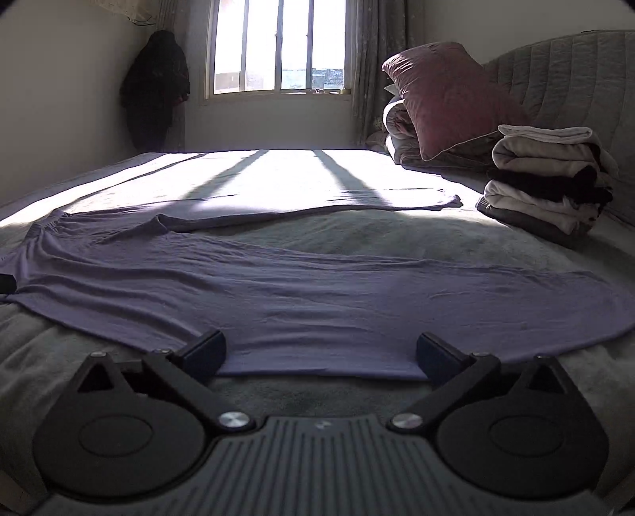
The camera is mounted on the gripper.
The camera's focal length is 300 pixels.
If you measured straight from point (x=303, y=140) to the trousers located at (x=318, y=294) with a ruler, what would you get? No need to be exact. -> 9 ft
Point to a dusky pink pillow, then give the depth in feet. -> (x=449, y=95), 3 ft
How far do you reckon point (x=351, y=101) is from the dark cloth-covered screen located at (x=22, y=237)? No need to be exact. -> I can't tell, because I don't see any dark cloth-covered screen.
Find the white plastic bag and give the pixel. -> I'd need a view that shows the white plastic bag, and this one doesn't.
